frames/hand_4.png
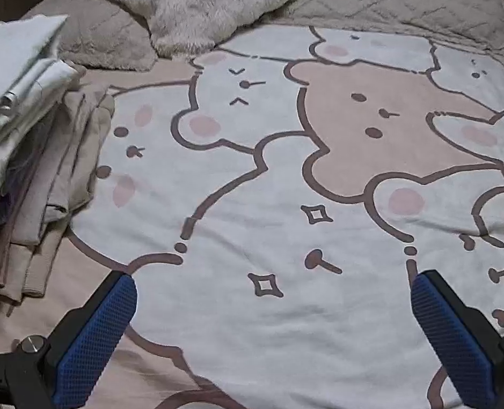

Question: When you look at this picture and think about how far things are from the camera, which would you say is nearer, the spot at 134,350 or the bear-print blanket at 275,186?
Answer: spot at 134,350

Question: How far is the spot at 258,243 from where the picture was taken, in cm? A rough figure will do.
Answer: 33

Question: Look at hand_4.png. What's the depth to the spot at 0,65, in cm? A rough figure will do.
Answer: 24

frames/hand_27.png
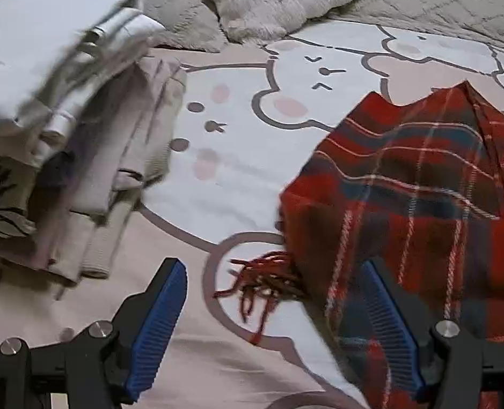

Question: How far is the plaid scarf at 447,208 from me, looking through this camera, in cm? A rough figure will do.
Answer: 22

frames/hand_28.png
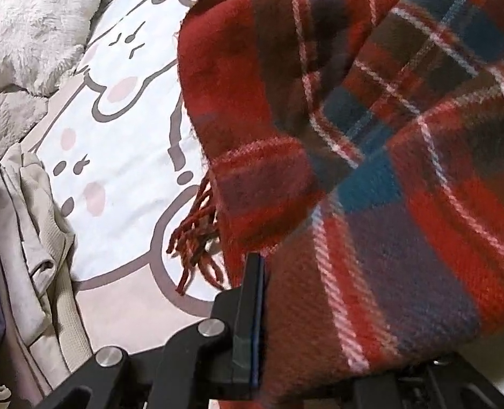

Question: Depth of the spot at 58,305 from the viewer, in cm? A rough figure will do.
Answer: 23

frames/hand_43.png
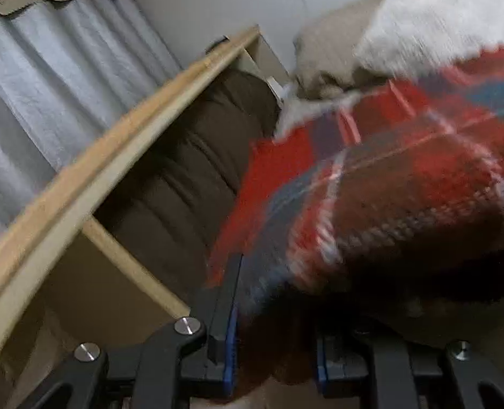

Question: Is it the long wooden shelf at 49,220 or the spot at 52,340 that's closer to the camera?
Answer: long wooden shelf at 49,220

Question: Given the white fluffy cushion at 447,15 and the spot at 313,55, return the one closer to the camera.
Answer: white fluffy cushion at 447,15

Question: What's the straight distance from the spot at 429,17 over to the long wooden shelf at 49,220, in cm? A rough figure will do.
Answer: 65

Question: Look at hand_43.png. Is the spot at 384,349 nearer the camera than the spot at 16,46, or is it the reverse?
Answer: spot at 384,349

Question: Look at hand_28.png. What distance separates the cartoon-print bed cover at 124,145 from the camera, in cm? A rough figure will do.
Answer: 30

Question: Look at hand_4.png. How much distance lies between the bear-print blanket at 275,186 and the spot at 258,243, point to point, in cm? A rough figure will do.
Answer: 8

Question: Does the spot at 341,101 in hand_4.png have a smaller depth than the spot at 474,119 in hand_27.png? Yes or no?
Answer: No

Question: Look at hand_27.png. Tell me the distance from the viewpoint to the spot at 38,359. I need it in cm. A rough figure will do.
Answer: 7

